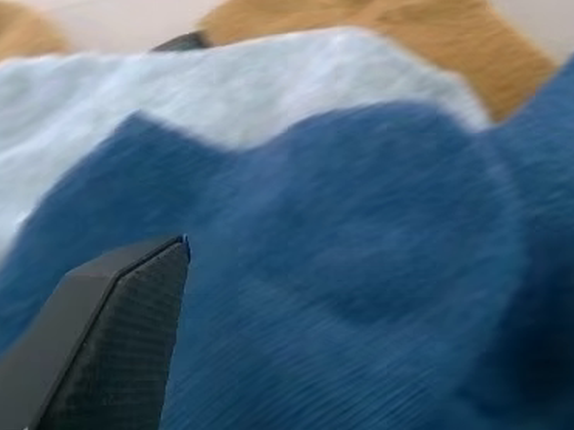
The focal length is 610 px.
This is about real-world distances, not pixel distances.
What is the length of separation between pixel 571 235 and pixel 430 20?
9.9cm

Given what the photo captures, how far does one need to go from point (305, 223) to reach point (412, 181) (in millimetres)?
21

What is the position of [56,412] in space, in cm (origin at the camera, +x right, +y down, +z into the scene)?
(-2.2, 1.9, 6.2)

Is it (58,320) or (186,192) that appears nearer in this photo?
(58,320)

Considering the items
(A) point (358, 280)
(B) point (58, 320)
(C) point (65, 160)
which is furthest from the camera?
(C) point (65, 160)

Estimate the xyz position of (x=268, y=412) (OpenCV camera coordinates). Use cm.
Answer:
(-0.3, 3.0, 9.2)

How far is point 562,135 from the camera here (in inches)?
4.85

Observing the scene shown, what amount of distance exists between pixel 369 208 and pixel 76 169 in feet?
0.233

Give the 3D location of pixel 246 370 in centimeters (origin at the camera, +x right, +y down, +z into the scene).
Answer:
(-0.6, 2.5, 9.9)

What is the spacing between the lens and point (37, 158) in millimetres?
166

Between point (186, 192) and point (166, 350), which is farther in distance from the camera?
point (186, 192)

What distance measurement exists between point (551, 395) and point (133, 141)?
0.101 metres

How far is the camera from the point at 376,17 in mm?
189

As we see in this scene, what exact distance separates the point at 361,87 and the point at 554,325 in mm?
76

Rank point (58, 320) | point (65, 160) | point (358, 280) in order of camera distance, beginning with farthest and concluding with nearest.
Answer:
point (65, 160) > point (358, 280) > point (58, 320)

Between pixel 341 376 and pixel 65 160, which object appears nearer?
pixel 341 376

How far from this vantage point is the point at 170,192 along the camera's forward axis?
0.136m

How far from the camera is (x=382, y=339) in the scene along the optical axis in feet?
0.312

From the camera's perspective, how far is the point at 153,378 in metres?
0.084

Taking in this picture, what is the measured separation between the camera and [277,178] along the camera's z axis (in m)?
0.123

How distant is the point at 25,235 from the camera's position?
0.135 meters

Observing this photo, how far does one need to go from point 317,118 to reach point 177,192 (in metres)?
0.035

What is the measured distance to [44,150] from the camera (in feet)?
0.551
